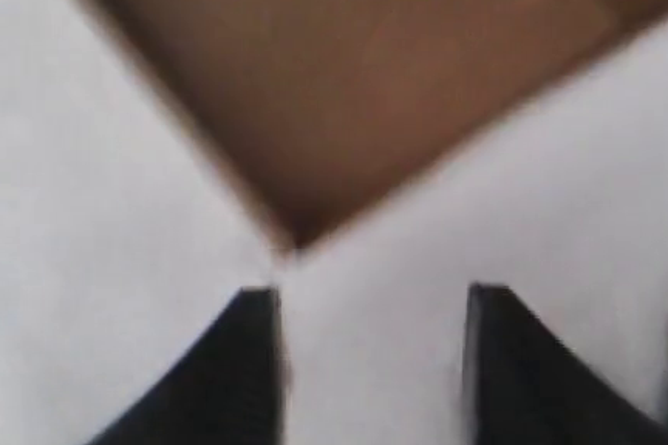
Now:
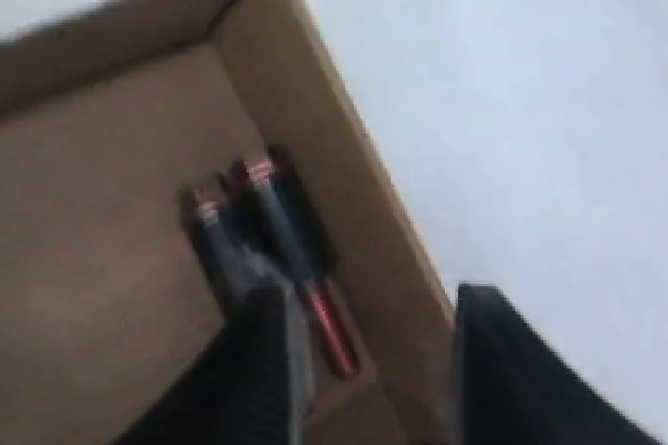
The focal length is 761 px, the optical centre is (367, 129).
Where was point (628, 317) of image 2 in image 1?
out of view
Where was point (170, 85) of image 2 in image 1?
out of view
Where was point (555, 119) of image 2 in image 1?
out of view
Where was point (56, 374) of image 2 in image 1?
out of view
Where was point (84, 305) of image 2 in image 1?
out of view
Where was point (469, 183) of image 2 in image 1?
out of view
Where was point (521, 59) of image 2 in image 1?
out of view
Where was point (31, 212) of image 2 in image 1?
out of view
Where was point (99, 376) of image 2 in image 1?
out of view
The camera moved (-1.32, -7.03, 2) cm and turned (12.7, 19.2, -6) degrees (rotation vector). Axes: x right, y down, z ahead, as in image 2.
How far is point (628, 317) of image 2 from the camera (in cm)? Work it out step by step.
In image 1: out of view, so can't triangulate
Depth by eye ≈ 33.0 cm
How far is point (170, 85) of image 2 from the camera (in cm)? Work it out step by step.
In image 1: out of view, so can't triangulate
Depth by eye ≈ 26.3 cm
